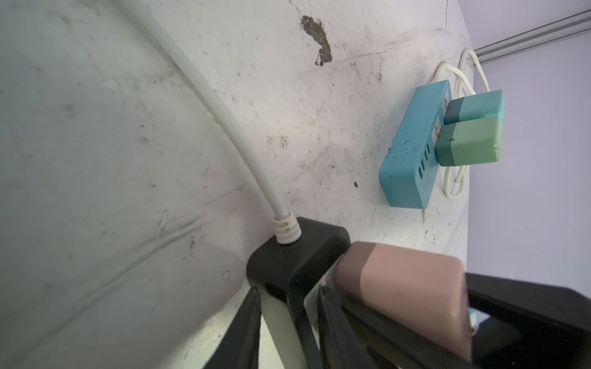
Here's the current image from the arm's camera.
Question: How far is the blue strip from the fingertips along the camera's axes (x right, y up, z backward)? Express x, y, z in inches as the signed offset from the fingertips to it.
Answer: (4.6, 3.2, -4.1)

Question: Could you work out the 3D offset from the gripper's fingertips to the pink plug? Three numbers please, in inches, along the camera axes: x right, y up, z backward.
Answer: (1.6, 0.6, 0.6)

